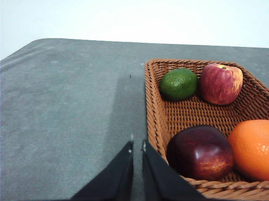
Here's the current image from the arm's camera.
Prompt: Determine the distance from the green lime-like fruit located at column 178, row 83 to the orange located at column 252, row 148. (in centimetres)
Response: 16.0cm

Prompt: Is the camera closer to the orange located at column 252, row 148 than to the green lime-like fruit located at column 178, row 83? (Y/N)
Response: Y

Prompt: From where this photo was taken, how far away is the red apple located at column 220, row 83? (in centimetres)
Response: 31.9cm

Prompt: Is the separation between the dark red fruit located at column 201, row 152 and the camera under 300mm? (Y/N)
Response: Y

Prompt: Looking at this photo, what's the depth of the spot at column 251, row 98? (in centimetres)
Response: 32.4cm

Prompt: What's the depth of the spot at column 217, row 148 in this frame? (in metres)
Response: 0.190m

